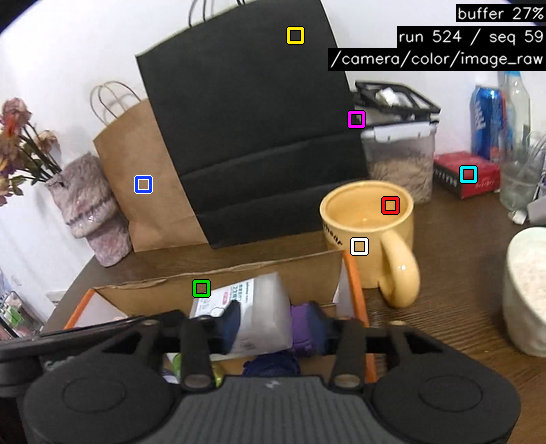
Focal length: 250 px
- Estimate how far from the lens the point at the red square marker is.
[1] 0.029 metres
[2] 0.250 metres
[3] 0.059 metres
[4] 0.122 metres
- [2]
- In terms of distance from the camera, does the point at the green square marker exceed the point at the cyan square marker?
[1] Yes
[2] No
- [2]
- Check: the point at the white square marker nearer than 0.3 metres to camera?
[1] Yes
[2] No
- [1]
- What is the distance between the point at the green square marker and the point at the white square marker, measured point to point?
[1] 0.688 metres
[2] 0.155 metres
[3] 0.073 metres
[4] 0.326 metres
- [2]
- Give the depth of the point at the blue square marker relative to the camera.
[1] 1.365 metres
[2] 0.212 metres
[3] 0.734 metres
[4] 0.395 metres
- [4]
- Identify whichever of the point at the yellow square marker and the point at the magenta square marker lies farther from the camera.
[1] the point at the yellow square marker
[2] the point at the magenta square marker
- [2]
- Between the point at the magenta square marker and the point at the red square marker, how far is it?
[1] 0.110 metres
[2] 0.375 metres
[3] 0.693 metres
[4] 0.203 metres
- [1]
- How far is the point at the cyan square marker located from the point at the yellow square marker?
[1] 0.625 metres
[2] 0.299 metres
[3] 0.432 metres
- [2]
